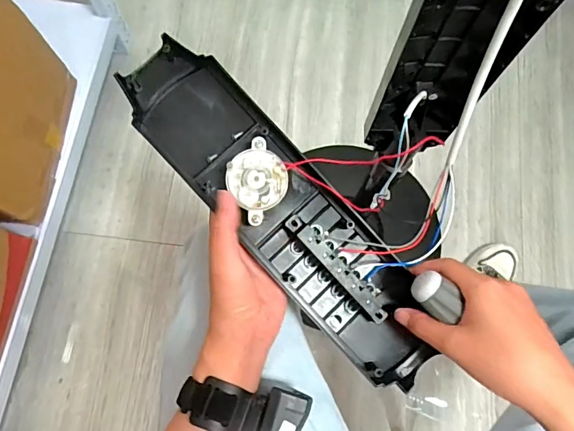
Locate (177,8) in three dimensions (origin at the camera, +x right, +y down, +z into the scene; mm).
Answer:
(-285, -540, 1164)

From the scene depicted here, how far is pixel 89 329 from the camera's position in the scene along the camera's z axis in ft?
3.086

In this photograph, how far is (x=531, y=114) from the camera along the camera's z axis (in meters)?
1.119

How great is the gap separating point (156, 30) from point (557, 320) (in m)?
1.093

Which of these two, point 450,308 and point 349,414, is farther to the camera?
point 349,414

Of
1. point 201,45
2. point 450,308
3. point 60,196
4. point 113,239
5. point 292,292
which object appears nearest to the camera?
point 450,308

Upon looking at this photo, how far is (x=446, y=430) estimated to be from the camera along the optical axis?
0.890m

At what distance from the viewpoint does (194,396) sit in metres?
0.334

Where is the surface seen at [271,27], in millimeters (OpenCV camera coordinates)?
(-39, -488, 1160)

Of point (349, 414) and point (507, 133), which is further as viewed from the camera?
point (507, 133)

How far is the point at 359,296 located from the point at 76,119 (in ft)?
2.598

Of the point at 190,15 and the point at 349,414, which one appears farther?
the point at 190,15

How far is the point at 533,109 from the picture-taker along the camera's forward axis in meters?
1.123

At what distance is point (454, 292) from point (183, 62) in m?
0.300

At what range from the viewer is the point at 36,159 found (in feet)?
2.629

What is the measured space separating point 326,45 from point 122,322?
85.1 centimetres

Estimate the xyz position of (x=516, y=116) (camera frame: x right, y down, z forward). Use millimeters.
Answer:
(569, -245, 1109)

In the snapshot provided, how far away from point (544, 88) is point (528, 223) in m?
0.378

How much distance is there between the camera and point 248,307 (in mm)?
349

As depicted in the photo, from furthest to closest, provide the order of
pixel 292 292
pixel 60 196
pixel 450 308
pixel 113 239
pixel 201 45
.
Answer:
pixel 201 45 → pixel 113 239 → pixel 60 196 → pixel 292 292 → pixel 450 308

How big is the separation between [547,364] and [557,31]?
1168 millimetres

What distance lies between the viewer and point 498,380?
30.7 cm

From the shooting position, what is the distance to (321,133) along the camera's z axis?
42.72 inches
